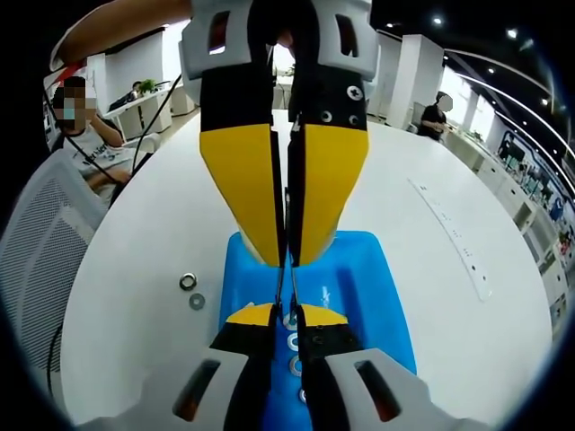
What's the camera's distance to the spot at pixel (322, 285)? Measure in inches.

6.7 inches.

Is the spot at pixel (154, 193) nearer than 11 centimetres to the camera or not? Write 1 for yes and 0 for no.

0

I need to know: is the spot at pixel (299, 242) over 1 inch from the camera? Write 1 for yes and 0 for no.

1

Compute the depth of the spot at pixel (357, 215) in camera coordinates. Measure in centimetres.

25.0 centimetres.

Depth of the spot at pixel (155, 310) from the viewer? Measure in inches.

5.2 inches.

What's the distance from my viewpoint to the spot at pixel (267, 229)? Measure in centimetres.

6.1 centimetres.

